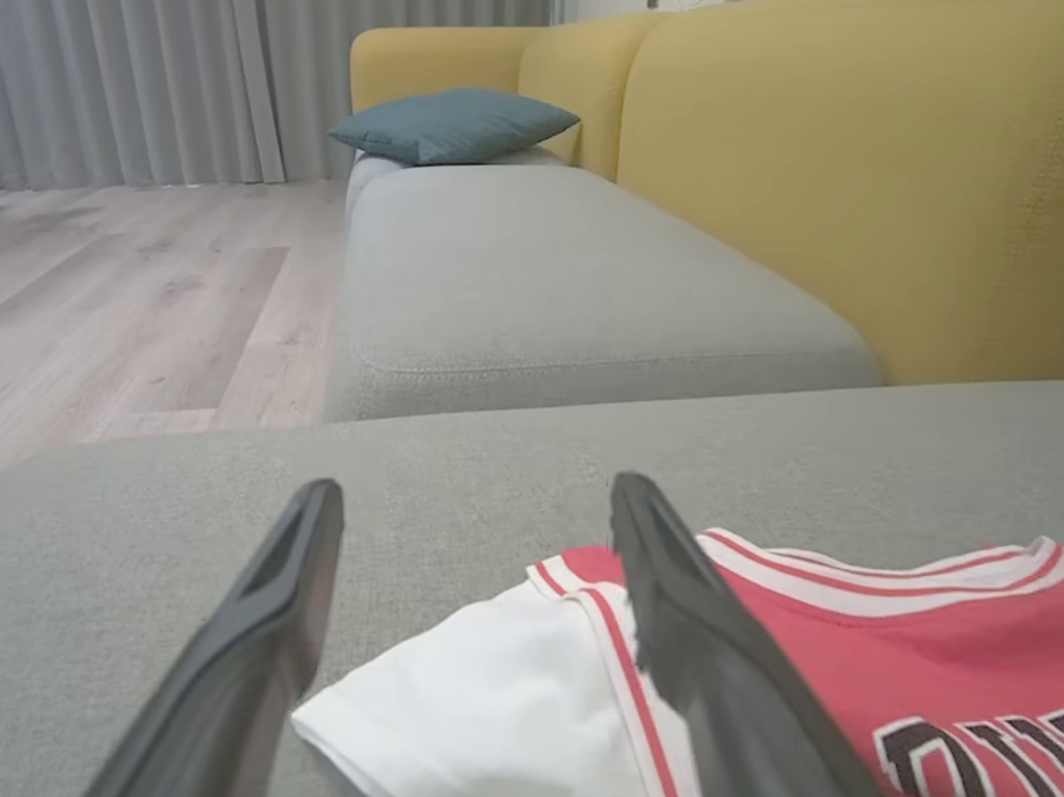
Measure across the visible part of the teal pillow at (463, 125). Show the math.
Actual span: about 64.8 cm
Endpoints: (330, 131), (576, 121)
Span in the image = sqrt((576 - 330)^2 + (131 - 121)^2) = 246 px
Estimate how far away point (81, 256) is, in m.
2.27
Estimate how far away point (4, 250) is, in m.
2.33
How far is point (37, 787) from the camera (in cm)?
22.8
